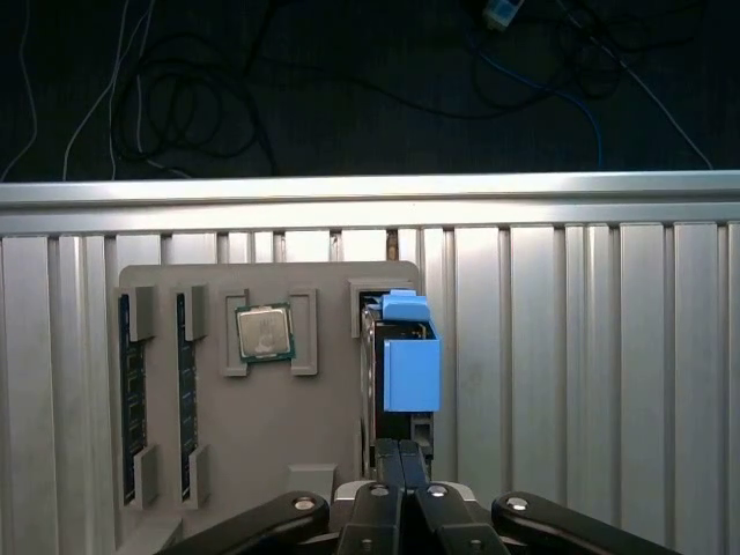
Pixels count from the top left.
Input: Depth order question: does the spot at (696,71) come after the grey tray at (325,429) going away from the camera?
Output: Yes
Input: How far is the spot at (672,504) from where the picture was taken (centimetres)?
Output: Approx. 33 centimetres
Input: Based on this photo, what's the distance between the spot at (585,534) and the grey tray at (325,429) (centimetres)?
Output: Approx. 24 centimetres
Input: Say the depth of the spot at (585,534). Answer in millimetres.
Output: Approx. 96 millimetres
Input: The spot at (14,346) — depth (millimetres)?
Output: Approx. 319 millimetres
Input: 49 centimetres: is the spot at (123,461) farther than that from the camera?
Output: No
